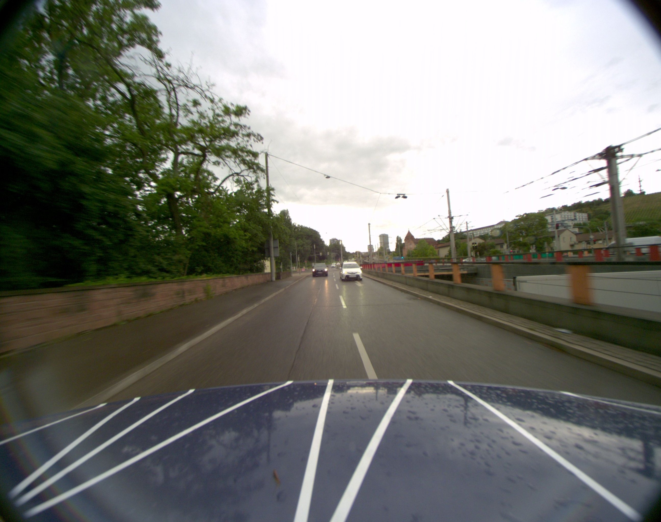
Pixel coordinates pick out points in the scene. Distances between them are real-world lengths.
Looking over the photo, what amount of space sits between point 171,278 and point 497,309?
39.0ft

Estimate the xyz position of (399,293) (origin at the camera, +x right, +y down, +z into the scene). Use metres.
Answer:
(3.97, 1.75, 13.63)

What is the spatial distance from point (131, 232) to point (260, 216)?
10960 millimetres

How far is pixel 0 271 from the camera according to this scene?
4978 millimetres

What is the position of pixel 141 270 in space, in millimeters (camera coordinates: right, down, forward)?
(-7690, 259, 9400)

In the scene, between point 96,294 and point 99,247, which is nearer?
point 96,294

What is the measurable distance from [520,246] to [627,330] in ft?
303

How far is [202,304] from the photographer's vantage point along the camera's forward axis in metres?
9.97

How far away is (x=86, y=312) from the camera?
5364 millimetres

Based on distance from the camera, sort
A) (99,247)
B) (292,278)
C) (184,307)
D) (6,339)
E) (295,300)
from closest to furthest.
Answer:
1. (6,339)
2. (99,247)
3. (184,307)
4. (295,300)
5. (292,278)

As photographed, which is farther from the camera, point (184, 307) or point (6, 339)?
point (184, 307)

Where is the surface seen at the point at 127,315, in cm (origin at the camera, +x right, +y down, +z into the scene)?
(-563, 144, 639)

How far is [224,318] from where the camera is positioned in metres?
7.23

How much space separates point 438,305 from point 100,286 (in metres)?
11.7

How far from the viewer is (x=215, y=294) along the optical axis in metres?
11.4

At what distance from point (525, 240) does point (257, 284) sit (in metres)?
88.9

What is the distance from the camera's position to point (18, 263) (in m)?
5.71

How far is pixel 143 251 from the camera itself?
1123cm

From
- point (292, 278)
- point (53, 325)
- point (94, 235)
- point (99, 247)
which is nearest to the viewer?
point (53, 325)

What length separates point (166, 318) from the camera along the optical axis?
7571 millimetres

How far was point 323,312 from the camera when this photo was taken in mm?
8020

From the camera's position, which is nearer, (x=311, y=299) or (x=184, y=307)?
(x=184, y=307)

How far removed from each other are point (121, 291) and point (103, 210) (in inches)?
89.8
